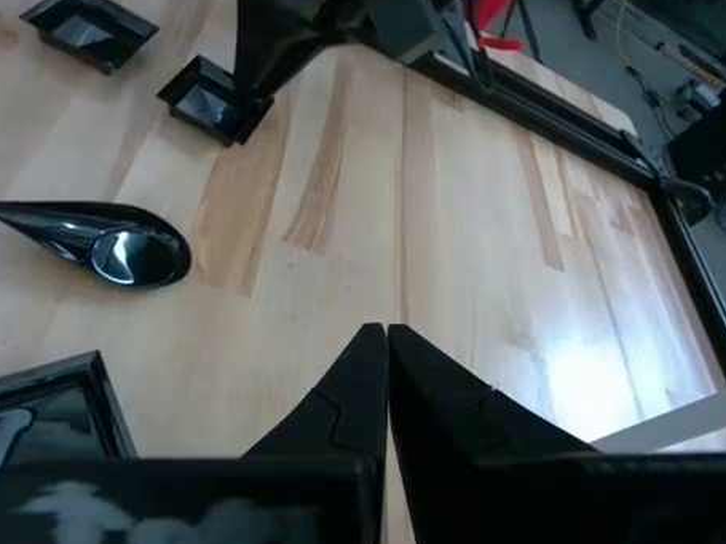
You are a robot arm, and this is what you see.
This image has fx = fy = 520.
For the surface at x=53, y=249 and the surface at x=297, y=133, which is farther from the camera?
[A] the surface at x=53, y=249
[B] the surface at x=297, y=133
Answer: [B]
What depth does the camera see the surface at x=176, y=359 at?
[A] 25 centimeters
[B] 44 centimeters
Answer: [A]
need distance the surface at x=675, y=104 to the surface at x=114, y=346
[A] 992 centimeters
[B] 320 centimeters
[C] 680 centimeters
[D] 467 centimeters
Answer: [D]
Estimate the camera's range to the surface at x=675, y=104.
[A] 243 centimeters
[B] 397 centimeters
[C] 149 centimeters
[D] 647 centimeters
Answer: [B]
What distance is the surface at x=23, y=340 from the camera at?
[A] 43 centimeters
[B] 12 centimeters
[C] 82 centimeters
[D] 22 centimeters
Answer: [D]
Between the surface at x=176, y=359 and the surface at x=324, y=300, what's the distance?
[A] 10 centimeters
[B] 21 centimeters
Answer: [A]
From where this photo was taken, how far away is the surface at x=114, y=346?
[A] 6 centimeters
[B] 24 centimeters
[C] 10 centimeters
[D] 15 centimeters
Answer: [B]
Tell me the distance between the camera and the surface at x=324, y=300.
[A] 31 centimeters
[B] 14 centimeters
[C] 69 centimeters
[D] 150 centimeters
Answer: [A]
